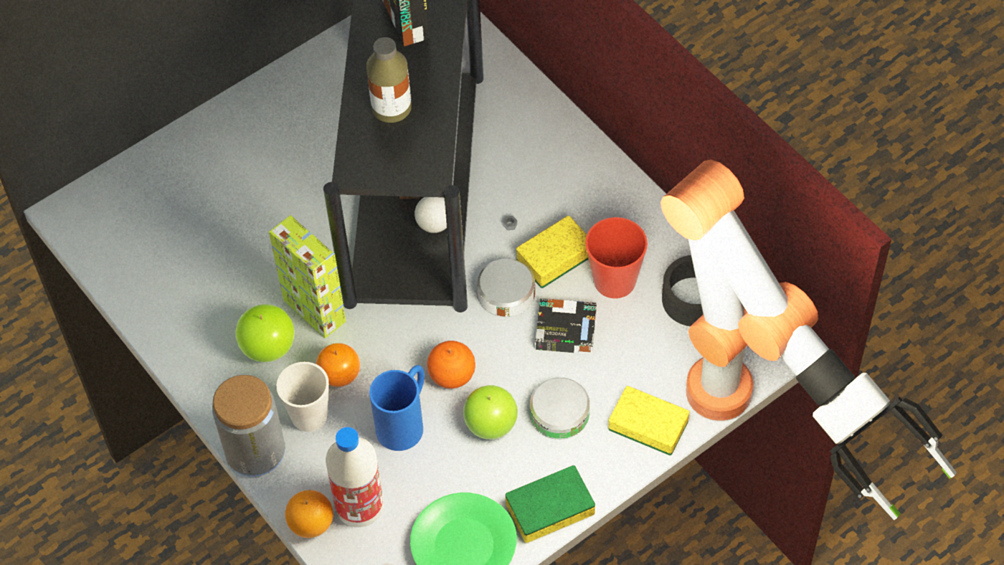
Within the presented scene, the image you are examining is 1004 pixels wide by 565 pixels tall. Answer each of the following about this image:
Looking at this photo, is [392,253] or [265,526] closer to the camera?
[392,253]

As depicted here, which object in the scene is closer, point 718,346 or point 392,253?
point 718,346

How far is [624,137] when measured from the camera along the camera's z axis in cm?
323.6

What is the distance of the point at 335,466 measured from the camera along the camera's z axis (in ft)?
8.801

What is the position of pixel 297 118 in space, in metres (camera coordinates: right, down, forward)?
(-0.321, -0.258, 3.188)

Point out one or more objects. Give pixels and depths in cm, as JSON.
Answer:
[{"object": "mug", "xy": [398, 408], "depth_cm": 289.4}]

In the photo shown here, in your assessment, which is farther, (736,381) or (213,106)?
(213,106)

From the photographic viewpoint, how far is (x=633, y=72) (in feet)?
10.101

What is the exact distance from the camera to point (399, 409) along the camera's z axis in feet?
9.504

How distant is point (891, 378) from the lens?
12.630 feet

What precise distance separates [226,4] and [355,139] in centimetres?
42.0

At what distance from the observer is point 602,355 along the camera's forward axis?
2.942 m

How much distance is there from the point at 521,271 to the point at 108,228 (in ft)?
2.094

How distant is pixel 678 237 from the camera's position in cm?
304.9

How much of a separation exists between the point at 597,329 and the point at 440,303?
235 millimetres

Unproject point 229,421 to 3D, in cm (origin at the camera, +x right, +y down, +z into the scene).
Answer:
(-36.6, 18.7, 272.6)

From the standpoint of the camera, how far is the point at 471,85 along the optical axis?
3.197m

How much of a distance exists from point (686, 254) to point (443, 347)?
0.411m
